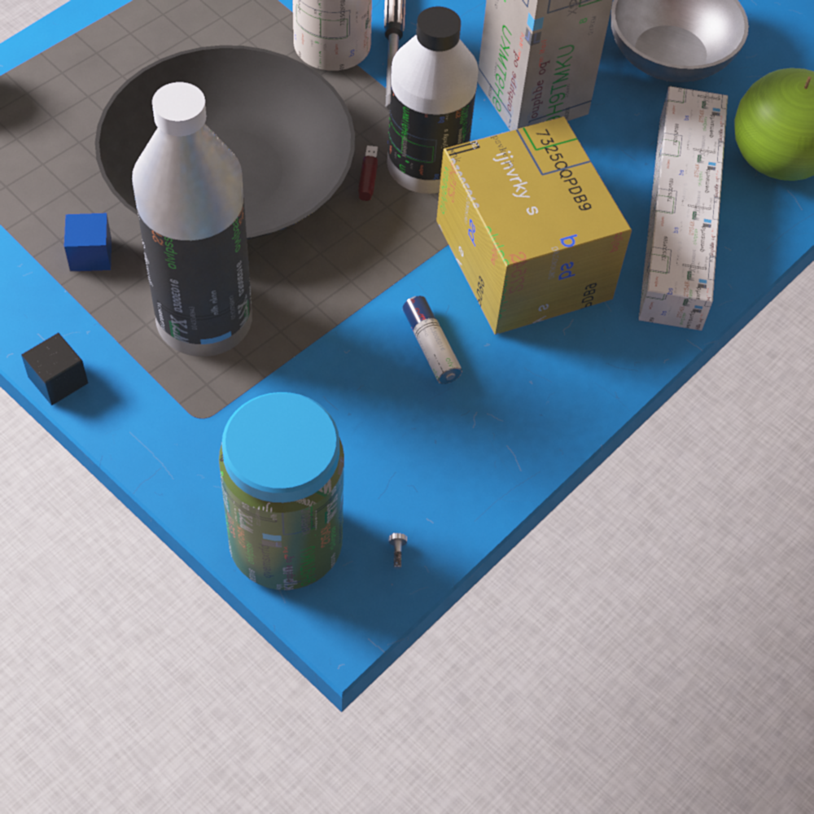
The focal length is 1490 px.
The box near <531, 224> from the bottle near <193, 228>, distance? Round it. Write numbers in words. Twenty-three centimetres
How wide must the gripper open to fit around the cube near <88, 242>? Round it. Write numbers in words. Three centimetres
How wide must the gripper open to fit around the bottle near <193, 228>? Round it. Write numbers in words. Seven centimetres
